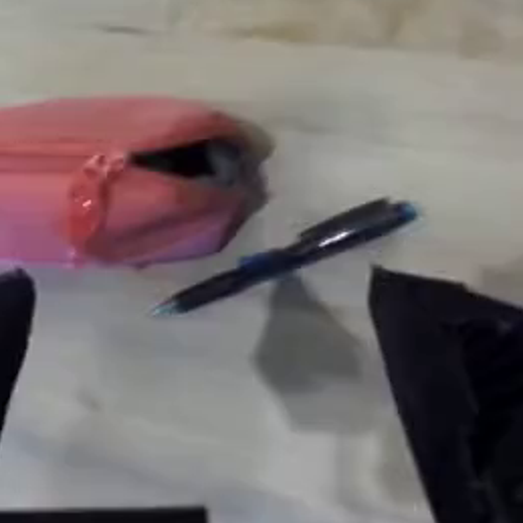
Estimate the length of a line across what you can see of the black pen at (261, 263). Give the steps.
Actual size ≈ 13.5 cm
Edges: (165, 301), (411, 205)
Size in the image = √((411 - 165)² + (301 - 205)²) = 264 px
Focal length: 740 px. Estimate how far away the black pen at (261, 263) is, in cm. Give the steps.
Depth = focal length · actual size / size in the image = 740 · 13.5 / 264 = 37.8 cm
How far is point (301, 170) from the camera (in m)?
0.374
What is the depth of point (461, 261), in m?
0.344
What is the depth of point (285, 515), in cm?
36.6
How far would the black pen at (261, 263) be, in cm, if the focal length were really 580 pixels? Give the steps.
Depth = focal length · actual size / size in the image = 580 · 13.5 / 264 = 29.7 cm
